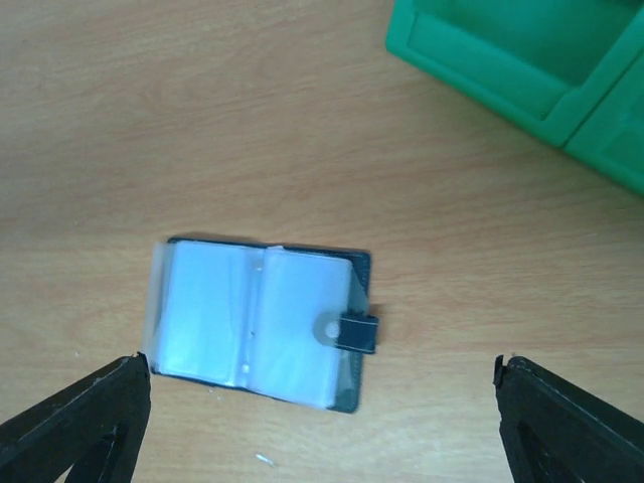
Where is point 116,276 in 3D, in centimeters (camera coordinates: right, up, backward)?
(-16.5, -3.1, -32.1)

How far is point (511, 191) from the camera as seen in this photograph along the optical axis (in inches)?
9.45

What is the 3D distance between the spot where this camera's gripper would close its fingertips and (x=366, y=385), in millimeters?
171

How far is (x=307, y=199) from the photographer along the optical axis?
279mm

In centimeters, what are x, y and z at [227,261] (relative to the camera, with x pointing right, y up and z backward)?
(-6.4, -1.6, -27.9)

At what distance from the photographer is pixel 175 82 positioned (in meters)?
0.326

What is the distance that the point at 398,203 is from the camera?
0.852 feet

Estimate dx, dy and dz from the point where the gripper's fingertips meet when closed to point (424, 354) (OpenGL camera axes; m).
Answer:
(0.064, -0.038, -0.149)

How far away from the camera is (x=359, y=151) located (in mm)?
272

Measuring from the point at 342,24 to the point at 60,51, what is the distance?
0.904 feet

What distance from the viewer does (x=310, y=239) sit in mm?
275

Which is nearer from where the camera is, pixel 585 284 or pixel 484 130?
pixel 585 284

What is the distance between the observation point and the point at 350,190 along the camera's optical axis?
0.271 metres

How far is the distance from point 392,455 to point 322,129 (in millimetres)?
220

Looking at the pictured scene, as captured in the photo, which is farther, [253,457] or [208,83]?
[208,83]

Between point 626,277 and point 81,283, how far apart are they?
389 millimetres

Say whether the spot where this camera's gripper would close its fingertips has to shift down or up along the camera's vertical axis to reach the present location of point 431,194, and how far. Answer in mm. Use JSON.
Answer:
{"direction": "up", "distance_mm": 62}

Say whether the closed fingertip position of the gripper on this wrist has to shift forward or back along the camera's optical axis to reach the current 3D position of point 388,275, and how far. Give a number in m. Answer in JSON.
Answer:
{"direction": "forward", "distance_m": 0.161}

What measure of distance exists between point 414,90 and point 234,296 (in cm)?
18.6

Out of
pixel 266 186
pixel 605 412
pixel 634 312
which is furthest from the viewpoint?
pixel 266 186

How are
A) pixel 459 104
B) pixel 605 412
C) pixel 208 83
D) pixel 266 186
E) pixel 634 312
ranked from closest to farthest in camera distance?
pixel 605 412
pixel 634 312
pixel 459 104
pixel 266 186
pixel 208 83

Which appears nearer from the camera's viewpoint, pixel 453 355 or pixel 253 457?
pixel 453 355

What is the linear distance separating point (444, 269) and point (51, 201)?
1.111 ft

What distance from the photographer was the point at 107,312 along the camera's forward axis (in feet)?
1.048

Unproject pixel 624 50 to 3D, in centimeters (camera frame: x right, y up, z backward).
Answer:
(13.1, 8.1, -16.9)

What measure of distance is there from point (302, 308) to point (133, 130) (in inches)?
8.43

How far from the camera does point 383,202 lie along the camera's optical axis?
263 millimetres
